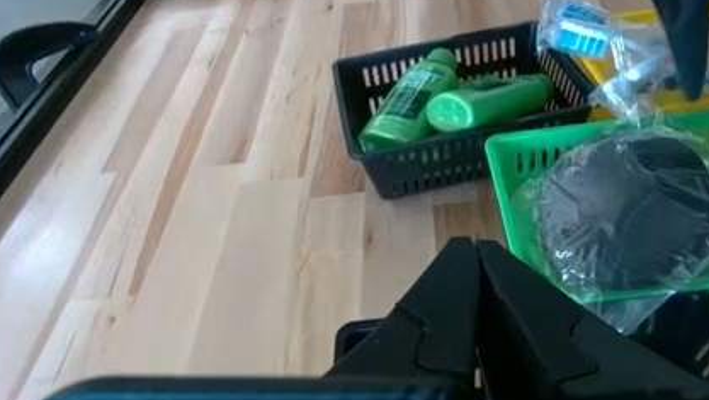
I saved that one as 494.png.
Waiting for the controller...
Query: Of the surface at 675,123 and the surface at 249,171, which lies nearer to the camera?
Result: the surface at 675,123
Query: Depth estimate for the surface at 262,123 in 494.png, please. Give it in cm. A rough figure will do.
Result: 46cm
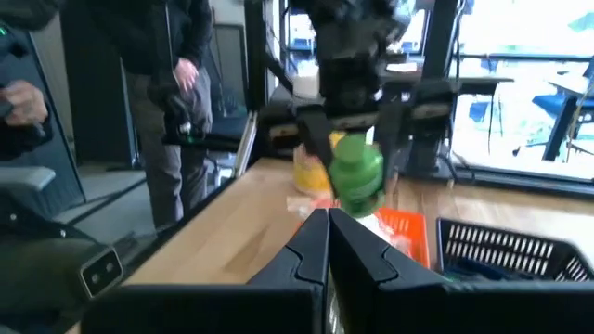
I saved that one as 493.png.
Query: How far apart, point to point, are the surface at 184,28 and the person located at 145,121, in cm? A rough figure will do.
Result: 38cm
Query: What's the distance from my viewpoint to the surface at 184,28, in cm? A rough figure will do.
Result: 114cm
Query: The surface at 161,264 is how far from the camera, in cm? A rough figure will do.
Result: 39cm
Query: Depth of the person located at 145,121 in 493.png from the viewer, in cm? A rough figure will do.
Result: 115cm
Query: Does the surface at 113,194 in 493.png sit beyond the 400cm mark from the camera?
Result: no
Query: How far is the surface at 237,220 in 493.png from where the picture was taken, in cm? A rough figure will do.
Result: 49cm
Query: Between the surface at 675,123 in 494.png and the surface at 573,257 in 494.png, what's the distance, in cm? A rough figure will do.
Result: 12cm
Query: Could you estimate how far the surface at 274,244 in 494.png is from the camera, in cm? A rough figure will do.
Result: 36cm
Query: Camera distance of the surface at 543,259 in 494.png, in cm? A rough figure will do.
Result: 24cm
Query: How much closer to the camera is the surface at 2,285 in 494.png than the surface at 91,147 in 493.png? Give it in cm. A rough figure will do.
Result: 210cm
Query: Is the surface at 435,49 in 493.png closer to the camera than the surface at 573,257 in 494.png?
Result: no
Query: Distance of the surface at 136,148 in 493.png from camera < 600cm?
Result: yes
